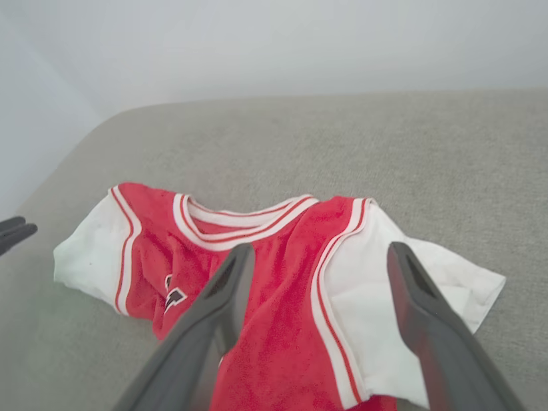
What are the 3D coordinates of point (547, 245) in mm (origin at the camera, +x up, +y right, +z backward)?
(-31, 205, -226)

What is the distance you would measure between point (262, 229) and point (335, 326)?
0.12 m

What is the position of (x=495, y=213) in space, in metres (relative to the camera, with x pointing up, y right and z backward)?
(-0.007, 0.183, -0.255)

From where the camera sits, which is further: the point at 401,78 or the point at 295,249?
the point at 401,78

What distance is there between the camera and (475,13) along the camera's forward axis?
42.4cm

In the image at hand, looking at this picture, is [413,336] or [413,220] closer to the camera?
[413,336]

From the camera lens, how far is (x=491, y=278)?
220 mm

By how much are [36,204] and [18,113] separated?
560 mm

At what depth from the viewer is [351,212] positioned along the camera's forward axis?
0.894 feet

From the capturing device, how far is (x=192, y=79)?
2.515 ft

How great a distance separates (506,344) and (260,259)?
0.18 meters

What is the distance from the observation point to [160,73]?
0.80 meters

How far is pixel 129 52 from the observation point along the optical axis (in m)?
0.78

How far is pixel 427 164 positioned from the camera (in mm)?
309

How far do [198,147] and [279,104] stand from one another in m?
0.13

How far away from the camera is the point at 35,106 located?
96.5cm

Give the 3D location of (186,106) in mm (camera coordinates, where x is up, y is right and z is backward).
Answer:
(166, -146, -566)

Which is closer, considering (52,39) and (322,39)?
(322,39)

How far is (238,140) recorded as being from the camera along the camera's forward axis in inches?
17.36

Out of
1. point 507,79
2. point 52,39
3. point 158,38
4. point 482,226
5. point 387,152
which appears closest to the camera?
point 482,226

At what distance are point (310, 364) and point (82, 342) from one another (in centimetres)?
25.9

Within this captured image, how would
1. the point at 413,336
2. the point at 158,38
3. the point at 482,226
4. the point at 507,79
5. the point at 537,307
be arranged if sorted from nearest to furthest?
the point at 413,336 < the point at 537,307 < the point at 482,226 < the point at 507,79 < the point at 158,38

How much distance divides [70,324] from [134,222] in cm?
12.8
